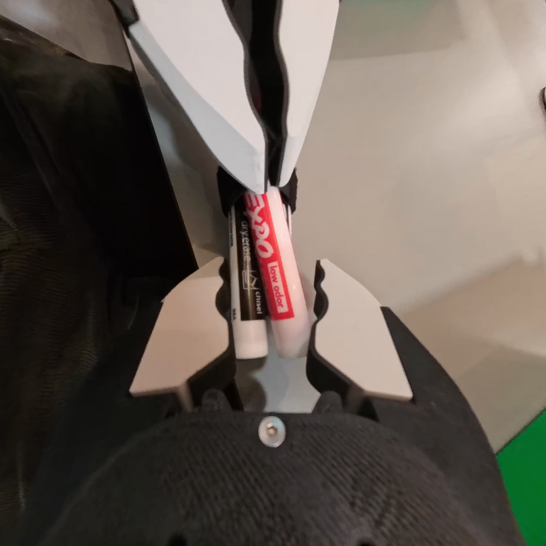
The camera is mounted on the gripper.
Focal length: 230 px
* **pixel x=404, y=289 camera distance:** 0.19 meters
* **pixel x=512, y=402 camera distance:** 0.21 meters
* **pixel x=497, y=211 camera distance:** 0.24 meters
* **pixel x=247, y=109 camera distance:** 0.07 meters
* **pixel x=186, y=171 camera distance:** 0.15 meters
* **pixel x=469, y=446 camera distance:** 0.05 meters
